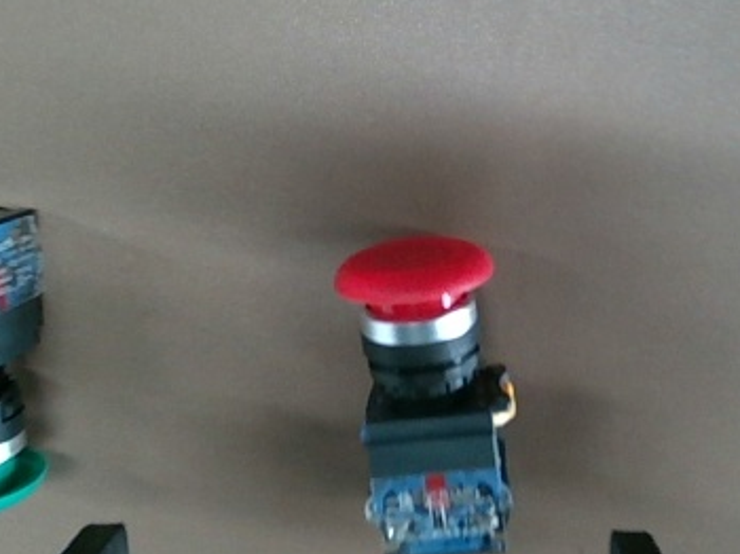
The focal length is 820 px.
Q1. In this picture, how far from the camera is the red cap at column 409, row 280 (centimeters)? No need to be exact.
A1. 19 cm

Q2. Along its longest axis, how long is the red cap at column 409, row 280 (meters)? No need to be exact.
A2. 0.04 m

